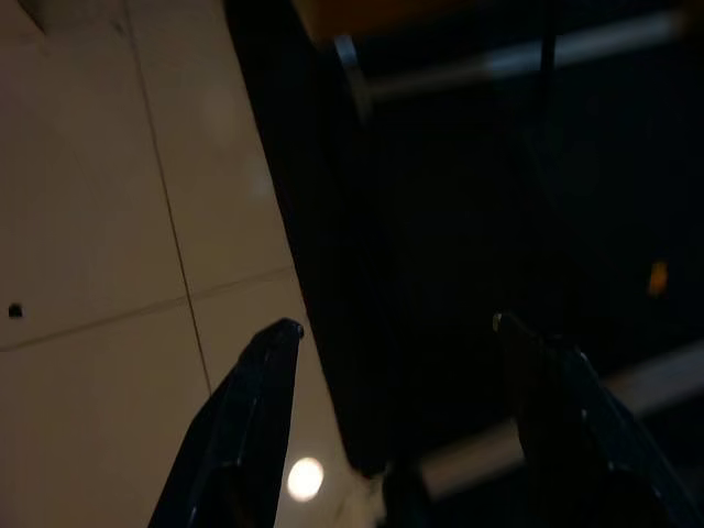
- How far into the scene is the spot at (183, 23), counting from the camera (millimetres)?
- 910 millimetres
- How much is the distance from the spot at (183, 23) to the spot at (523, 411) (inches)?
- 41.3 inches
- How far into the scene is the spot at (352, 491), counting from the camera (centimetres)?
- 71.5 centimetres
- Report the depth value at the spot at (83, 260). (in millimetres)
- 818 millimetres
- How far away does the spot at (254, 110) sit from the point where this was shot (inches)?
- 34.4 inches
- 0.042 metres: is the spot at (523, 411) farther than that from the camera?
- Yes
